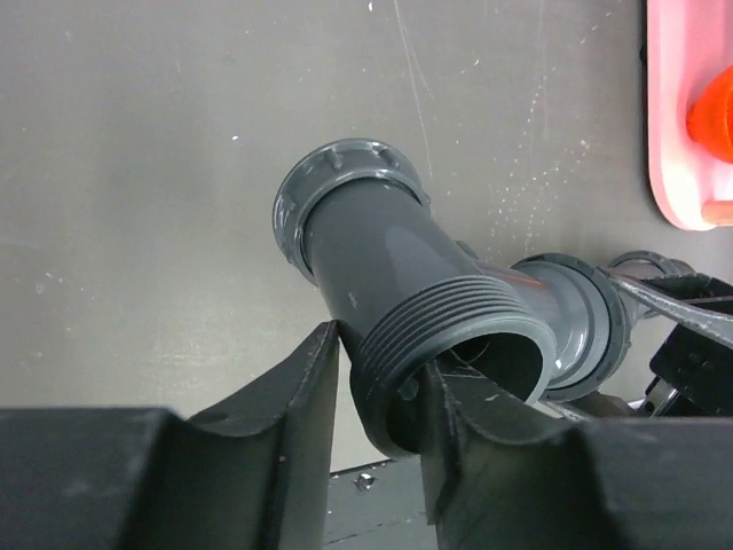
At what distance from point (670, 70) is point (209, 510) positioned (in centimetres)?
62.9

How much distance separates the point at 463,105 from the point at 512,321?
1.164 feet

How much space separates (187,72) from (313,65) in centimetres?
9.6

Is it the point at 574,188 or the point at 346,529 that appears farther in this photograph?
the point at 574,188

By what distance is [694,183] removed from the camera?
1.761 feet

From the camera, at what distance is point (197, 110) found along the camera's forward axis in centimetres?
32.2

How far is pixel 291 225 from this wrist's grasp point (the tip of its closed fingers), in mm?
55

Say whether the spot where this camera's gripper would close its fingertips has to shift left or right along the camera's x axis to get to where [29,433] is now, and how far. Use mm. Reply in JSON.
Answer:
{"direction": "left", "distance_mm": 27}

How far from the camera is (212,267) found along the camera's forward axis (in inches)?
13.32

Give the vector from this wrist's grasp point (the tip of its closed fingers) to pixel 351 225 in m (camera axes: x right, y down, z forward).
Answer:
(-0.008, -0.036, 0.002)

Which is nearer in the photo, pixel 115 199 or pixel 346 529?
pixel 115 199

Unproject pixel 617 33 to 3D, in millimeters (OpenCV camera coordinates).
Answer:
(273, -269, 492)

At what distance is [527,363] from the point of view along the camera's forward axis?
0.128 metres

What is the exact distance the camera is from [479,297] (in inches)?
4.45

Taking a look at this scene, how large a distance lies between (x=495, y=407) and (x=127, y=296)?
30.7 cm

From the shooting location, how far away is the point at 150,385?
329 mm

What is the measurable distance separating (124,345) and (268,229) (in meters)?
0.134

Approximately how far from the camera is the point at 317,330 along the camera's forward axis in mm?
137

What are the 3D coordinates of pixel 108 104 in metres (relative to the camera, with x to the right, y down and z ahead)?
(-0.178, -0.115, 0.298)

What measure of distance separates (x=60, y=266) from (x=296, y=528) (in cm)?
30.4

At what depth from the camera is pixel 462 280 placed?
11.8cm

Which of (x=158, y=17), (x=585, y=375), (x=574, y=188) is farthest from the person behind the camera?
(x=574, y=188)

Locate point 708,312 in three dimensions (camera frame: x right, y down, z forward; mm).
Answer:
(146, 16, 192)

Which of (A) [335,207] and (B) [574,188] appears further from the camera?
(B) [574,188]

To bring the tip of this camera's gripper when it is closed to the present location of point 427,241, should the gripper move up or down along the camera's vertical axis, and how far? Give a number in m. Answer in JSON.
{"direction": "up", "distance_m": 0.030}

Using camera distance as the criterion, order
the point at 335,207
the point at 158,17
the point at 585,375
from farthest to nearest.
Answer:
the point at 158,17 → the point at 585,375 → the point at 335,207

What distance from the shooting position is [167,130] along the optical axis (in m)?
0.315
